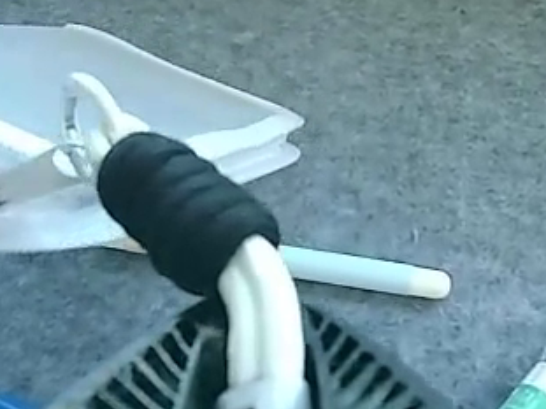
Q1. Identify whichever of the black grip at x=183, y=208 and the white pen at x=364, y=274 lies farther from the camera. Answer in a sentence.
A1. In this photo, of the black grip at x=183, y=208 and the white pen at x=364, y=274, the more distant one is the white pen.

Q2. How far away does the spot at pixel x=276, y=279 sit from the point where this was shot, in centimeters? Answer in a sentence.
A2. Seen from the camera, the spot at pixel x=276, y=279 lies at a depth of 11.8 cm.

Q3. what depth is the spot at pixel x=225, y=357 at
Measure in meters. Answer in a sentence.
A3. From the viewpoint of this photo, the spot at pixel x=225, y=357 is 0.117 m away.

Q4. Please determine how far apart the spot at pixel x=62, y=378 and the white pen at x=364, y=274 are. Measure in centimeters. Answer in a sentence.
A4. The vector from the spot at pixel x=62, y=378 to the white pen at x=364, y=274 has a length of 11.8 cm.

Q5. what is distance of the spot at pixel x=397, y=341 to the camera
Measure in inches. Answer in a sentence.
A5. The spot at pixel x=397, y=341 has a depth from the camera of 11.9 in.

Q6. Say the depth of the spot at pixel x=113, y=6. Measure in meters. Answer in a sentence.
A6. The camera sees the spot at pixel x=113, y=6 at a depth of 0.415 m.

